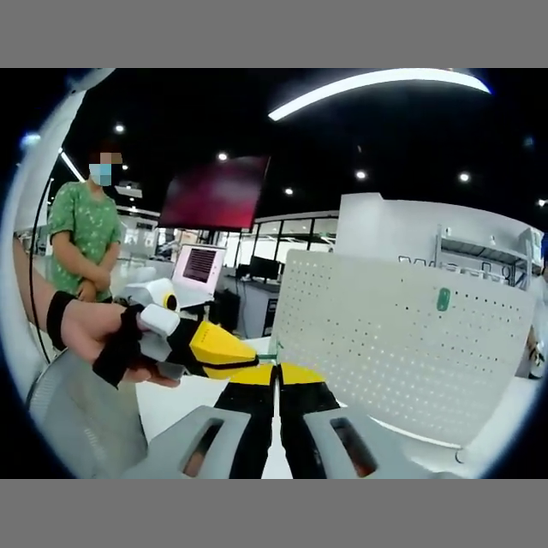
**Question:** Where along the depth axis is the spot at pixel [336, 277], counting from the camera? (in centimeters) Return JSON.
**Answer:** {"estimate_cm": 42.8}

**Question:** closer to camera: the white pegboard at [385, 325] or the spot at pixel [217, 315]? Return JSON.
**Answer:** {"estimate": "white pegboard at [385, 325]"}

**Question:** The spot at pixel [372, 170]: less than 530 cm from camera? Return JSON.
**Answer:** {"estimate": true}

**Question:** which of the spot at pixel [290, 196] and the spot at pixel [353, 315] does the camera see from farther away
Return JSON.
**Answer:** {"estimate": "spot at pixel [290, 196]"}

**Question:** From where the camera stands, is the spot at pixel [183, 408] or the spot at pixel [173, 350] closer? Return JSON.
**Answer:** {"estimate": "spot at pixel [173, 350]"}

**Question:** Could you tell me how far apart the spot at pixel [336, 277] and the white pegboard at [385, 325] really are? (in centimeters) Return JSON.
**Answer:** {"estimate_cm": 16.8}

